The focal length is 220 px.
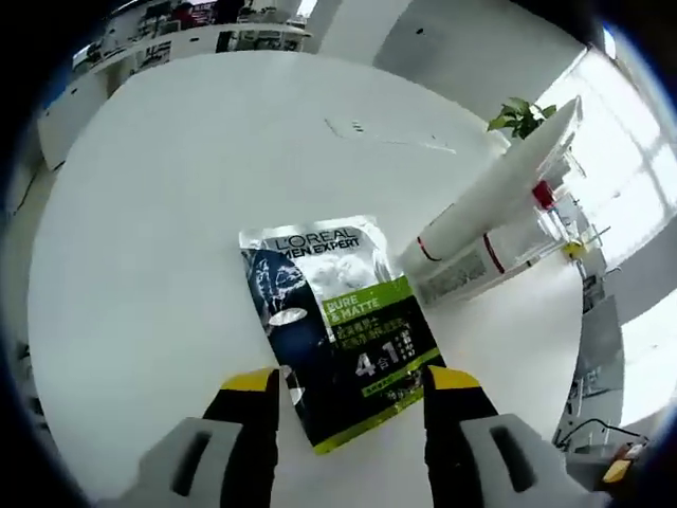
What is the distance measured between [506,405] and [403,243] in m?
0.218

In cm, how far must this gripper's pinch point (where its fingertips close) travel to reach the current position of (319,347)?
1.6

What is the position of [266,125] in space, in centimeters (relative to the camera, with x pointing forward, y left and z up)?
(21.6, 10.0, 17.2)

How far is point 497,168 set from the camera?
3.35 inches

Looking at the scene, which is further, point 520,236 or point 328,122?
point 328,122

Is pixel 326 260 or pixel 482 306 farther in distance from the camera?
pixel 482 306

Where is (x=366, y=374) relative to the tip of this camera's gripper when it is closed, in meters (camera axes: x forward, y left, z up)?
(0.008, -0.014, -0.017)

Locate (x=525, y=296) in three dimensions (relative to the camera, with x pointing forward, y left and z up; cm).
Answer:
(26.3, -27.0, -4.3)

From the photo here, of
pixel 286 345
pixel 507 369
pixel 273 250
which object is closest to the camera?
pixel 286 345

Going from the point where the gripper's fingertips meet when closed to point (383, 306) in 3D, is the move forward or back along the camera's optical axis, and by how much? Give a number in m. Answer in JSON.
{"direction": "forward", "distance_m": 0.032}

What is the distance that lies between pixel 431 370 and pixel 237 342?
110 mm

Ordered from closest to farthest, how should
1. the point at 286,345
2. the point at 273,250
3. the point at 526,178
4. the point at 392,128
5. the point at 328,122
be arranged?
the point at 526,178 < the point at 286,345 < the point at 273,250 < the point at 328,122 < the point at 392,128

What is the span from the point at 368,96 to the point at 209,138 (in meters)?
0.356

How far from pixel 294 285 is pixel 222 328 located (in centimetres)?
5.5

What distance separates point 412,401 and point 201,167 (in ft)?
0.870

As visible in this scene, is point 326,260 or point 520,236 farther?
point 326,260

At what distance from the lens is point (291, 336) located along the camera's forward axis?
5.01 inches

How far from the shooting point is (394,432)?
126 mm

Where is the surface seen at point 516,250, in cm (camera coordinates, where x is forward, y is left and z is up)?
(9.7, -9.1, 1.0)

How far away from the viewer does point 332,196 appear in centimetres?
19.9

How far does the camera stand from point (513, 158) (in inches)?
2.97

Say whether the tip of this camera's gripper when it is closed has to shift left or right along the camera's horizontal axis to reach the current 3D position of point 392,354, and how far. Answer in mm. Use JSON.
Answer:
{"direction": "right", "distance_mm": 33}

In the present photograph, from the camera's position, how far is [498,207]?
0.094 meters

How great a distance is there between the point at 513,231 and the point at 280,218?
161mm

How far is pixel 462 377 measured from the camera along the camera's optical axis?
7.9cm

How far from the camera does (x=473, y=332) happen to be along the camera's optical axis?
0.191 m

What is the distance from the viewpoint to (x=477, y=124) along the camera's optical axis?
80.0cm
